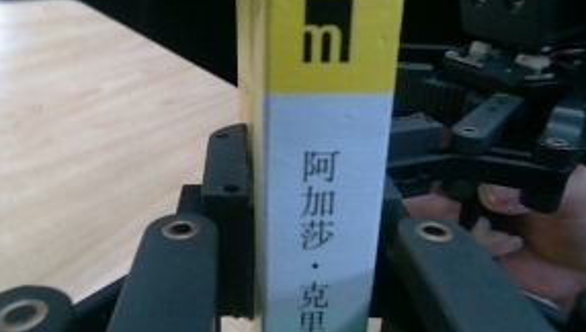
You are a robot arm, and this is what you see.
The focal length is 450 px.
Operator: Say how far point (322, 328) is from point (115, 25). Give it in cm. No need to be exact. Use a full sentence.
Robot: The distance from point (322, 328) to point (115, 25) is 60 cm.
Operator: Please tell me the depth of point (437, 287) as seen from the camera. Give it in cm. No need to be exact. Use a full sentence.
Robot: The range from the camera to point (437, 287) is 6 cm.
Operator: What is the distance between point (437, 287) and point (64, 263), measured point to point (cm)? No need to be exact. Use a full sentence.
Robot: The actual distance between point (437, 287) and point (64, 263) is close to 26 cm.
Operator: please estimate depth for point (322, 328)
Give it in cm. No need to be exact. Use a full sentence.
Robot: The distance between the lens and point (322, 328) is 8 cm.
Operator: am i right that point (115, 25) is further from camera than point (39, 93)
Robot: yes
